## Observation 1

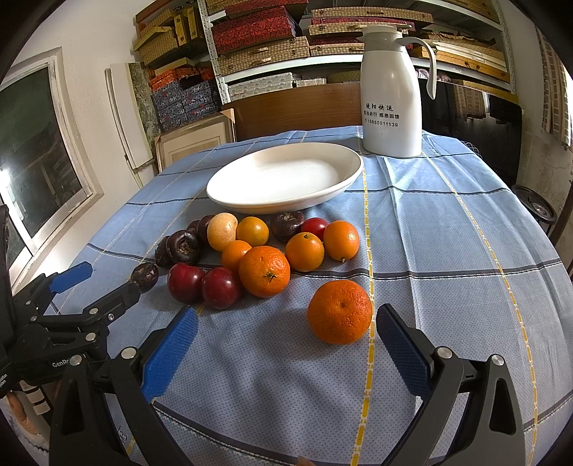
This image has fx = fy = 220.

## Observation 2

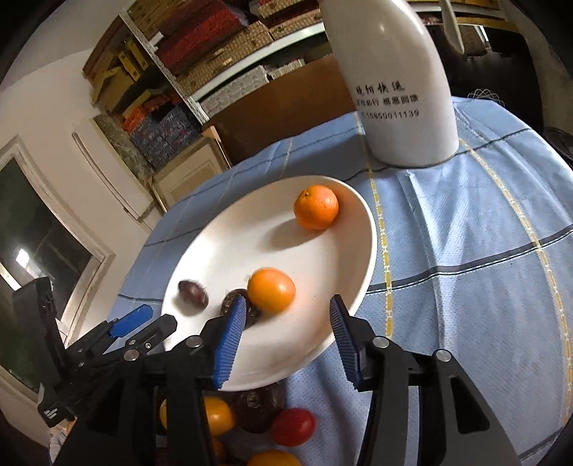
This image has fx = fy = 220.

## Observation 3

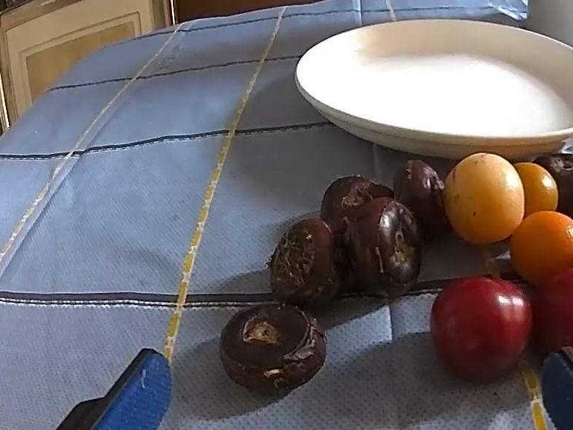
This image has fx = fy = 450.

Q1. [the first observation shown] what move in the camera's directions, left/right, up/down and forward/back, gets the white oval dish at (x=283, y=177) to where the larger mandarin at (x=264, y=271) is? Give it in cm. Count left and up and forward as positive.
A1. [+1.1, -13.8, -19.8]

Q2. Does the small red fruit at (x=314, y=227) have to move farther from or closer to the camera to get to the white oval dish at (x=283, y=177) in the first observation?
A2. farther

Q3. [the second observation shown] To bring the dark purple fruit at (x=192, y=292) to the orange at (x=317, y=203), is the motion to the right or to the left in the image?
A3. right

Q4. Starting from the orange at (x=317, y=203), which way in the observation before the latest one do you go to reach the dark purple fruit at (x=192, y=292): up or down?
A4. down

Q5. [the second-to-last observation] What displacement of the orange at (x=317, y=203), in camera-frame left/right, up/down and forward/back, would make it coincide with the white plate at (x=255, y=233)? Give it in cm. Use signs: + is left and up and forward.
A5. [+7.1, -2.6, +8.1]

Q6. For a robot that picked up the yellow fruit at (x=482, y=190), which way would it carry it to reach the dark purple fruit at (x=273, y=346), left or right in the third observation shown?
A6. left

